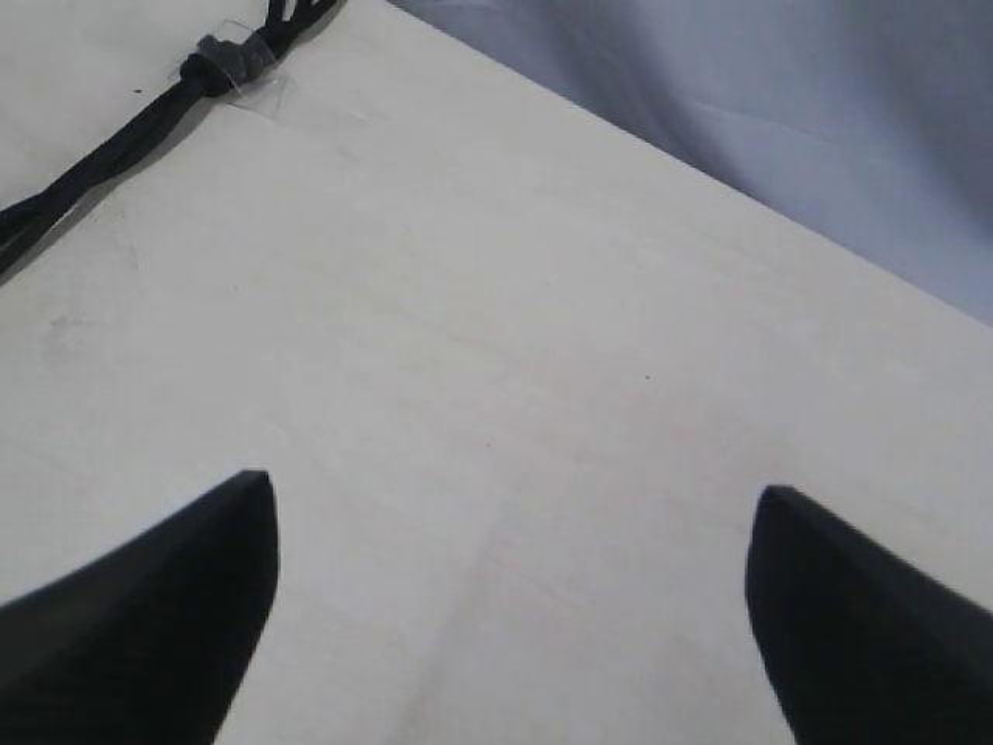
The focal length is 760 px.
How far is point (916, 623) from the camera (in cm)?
7.9
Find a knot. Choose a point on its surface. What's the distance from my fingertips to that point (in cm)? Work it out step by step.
Where the fingertips would meet: pixel (505, 555), depth ≈ 12.0 cm
Knot: pixel (225, 65), depth ≈ 39.3 cm
Forward = object depth − fingertip depth = 39.3 − 12.0 = 27.3 cm
Right of the fingertips ≈ -13.9 cm
Down from the fingertips ≈ -17.4 cm
Distance = √(forward² + right² + down²) = √(27.3² + (-13.9)² + (-17.4)²) = 35.2 cm
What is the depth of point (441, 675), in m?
0.298
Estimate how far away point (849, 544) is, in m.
0.097
